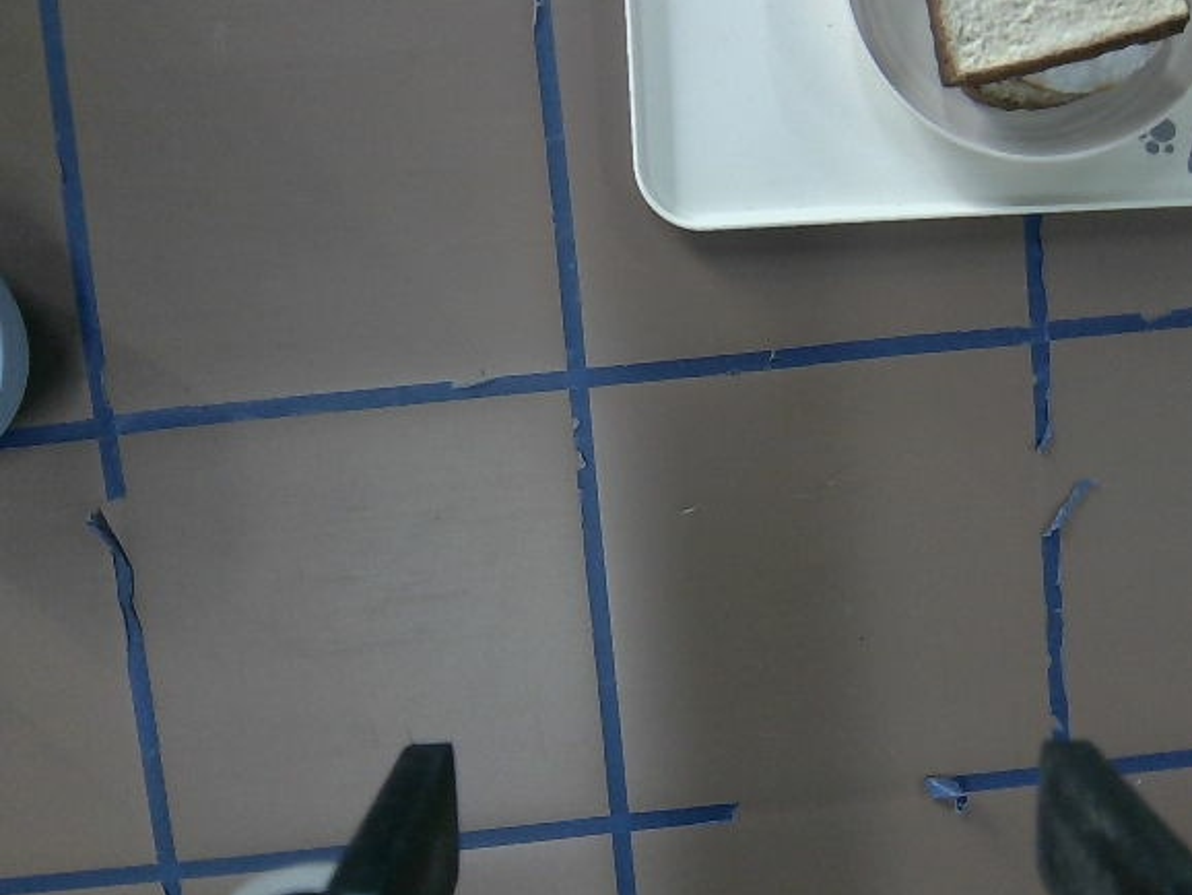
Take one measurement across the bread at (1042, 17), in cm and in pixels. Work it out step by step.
Actual span: about 11.3 cm
Opposite edges: (931, 17), (1188, 17)
Span in the image = 1188 - 931 = 257 px
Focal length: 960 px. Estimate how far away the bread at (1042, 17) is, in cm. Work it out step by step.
Distance from the camera = focal length * actual span / span in the image = 960 * 11.3 / 257 = 42.2 cm
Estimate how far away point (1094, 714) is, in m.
0.51
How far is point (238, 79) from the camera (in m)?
0.47
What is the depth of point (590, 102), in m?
0.48
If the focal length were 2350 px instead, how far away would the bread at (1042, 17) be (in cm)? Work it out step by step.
Distance from the camera = focal length * actual span / span in the image = 2350 * 11.3 / 257 = 103.3 cm
